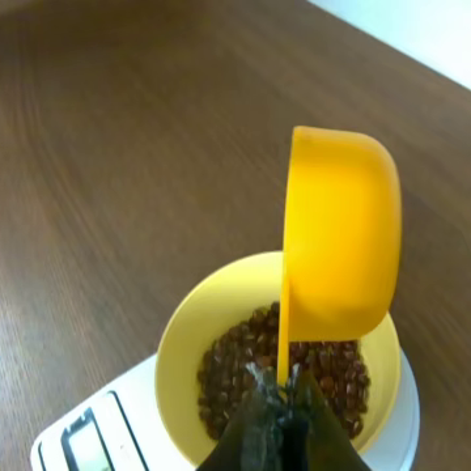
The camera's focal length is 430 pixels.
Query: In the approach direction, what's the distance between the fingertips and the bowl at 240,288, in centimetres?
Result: 14.0 centimetres.
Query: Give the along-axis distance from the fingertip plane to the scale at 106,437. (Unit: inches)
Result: 4.2 inches.
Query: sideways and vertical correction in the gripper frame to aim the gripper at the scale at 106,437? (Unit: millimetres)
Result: Left by 111 millimetres and down by 145 millimetres.
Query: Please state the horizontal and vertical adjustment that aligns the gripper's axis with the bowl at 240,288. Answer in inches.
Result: Left by 1.2 inches and down by 2.4 inches.
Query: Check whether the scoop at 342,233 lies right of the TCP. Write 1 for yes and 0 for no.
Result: 1
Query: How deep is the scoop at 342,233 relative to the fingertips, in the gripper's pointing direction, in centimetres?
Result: 2.0 centimetres.
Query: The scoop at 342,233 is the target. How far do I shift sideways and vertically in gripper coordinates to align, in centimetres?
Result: Right by 1.2 centimetres and up by 2.9 centimetres.
